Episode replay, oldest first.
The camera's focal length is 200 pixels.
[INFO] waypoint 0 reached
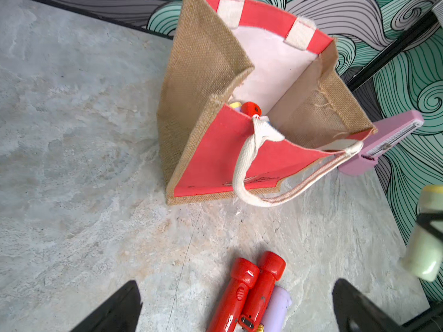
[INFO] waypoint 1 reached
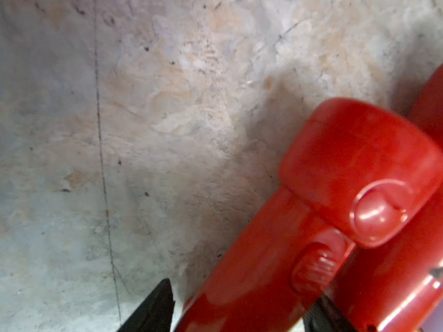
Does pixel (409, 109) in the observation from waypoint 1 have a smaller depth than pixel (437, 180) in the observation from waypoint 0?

Yes

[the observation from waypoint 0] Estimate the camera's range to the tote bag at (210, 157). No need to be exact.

25 centimetres

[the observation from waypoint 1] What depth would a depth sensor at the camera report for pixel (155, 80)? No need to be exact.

9 centimetres

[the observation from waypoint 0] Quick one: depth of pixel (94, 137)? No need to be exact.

36 centimetres

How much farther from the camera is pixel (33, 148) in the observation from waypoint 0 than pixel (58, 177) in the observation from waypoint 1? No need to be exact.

23 centimetres

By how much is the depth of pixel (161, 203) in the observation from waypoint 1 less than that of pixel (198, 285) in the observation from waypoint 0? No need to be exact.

23 centimetres

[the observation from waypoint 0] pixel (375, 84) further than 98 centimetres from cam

No

